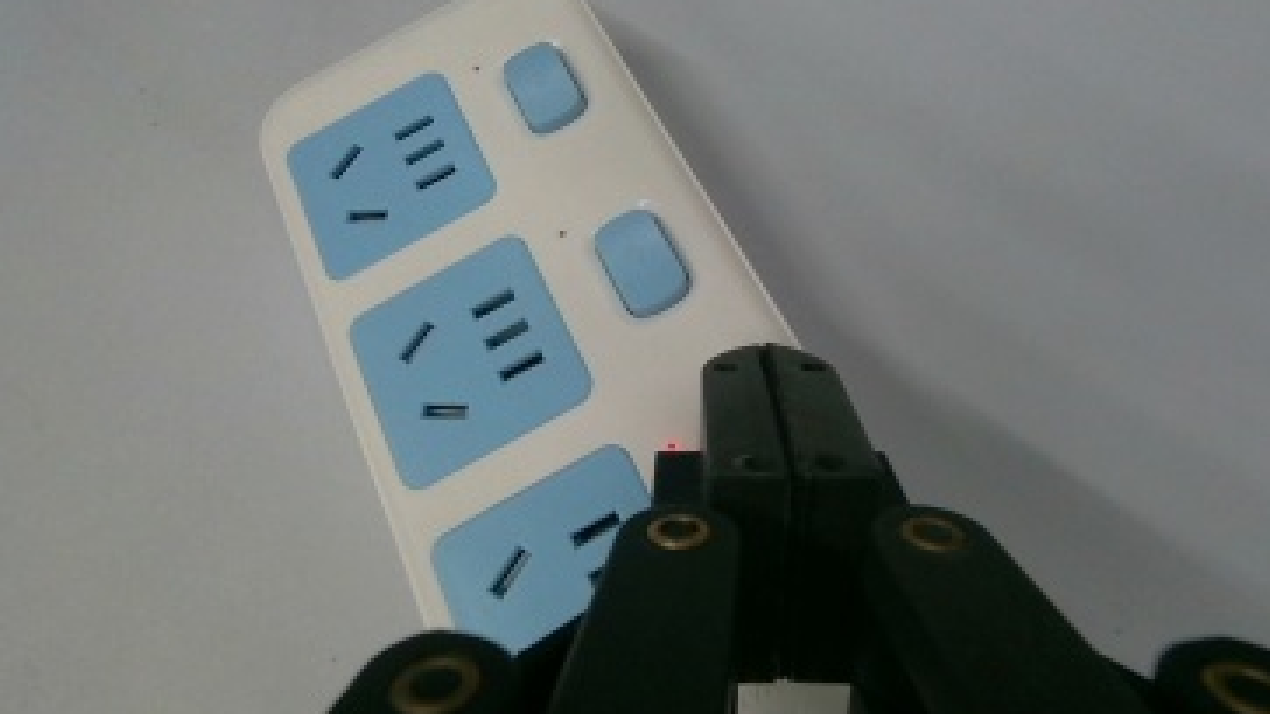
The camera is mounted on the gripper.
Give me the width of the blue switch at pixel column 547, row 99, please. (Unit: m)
Maybe 0.011 metres.
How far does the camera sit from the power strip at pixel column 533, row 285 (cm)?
Around 12.6 centimetres.
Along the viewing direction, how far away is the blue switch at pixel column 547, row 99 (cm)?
Approximately 13.7 centimetres.
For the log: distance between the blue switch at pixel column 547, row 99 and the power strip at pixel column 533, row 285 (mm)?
Roughly 36 millimetres.
